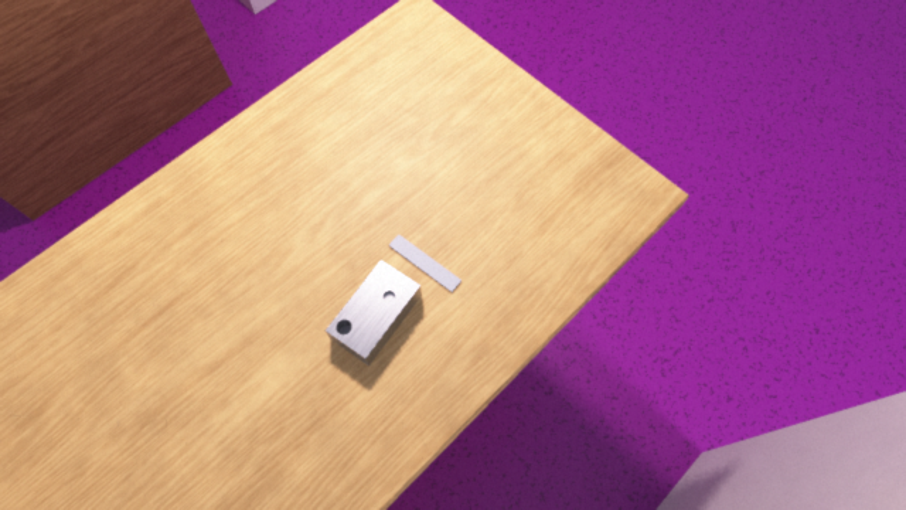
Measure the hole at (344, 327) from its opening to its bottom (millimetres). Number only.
21
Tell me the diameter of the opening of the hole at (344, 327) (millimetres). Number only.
18
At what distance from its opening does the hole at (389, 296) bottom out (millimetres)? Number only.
6
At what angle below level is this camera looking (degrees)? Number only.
66
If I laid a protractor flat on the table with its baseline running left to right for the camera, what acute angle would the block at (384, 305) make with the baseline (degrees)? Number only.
56
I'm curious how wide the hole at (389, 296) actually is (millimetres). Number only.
15
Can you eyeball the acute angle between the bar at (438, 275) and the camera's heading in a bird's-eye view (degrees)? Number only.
51
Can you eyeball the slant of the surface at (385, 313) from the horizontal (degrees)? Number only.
1
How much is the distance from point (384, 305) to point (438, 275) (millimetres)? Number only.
84
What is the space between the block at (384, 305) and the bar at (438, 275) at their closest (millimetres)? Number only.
25
